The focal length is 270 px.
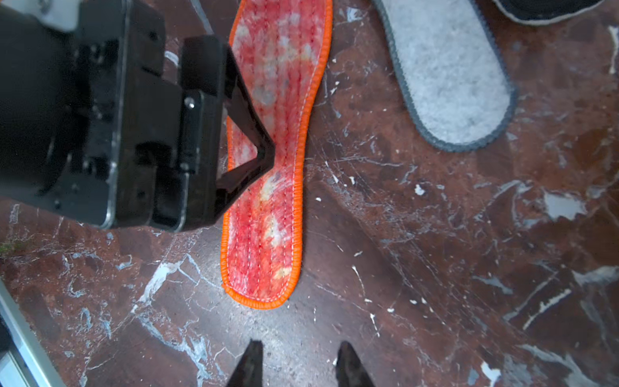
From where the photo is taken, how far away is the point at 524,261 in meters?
0.164

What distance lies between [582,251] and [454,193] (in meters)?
0.072

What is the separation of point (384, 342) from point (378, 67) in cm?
16.8

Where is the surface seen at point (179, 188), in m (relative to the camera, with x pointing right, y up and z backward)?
(-0.046, 0.002, -0.093)

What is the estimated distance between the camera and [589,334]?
0.156 meters

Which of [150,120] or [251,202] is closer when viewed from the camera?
[150,120]

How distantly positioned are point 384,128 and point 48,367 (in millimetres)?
314

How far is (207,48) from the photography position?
0.325 feet

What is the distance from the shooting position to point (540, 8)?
166mm

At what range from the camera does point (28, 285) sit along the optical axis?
0.706 feet

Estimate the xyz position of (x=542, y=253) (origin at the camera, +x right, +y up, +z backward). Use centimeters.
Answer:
(13.5, -3.3, -16.3)

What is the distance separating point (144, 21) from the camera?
8.0 cm

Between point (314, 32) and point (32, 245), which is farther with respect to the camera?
point (32, 245)

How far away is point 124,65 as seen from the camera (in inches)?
2.98

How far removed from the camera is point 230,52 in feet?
0.335

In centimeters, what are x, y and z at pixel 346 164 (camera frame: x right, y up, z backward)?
(2.4, 1.8, -18.4)

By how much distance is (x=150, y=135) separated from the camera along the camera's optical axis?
85 mm

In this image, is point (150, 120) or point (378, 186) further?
point (378, 186)

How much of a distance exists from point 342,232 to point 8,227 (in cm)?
29.1

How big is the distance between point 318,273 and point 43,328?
0.766 ft

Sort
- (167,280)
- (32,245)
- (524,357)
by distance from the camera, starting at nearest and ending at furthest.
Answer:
(524,357), (167,280), (32,245)

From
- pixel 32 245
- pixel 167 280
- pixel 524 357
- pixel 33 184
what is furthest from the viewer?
pixel 32 245

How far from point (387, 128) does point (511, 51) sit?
0.283ft
